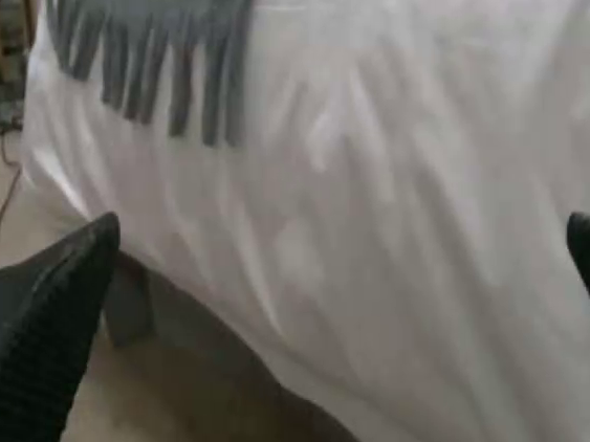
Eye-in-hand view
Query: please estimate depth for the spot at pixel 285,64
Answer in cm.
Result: Its depth is about 41.2 cm.
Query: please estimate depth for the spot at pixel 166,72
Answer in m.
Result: Maybe 0.545 m.
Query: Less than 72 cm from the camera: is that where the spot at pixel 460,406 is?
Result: Yep.
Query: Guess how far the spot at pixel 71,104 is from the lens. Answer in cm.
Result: 72.6 cm, roughly.
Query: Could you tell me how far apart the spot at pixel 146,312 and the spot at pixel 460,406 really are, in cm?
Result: About 75.0 cm.
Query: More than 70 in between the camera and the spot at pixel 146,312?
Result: Nope.
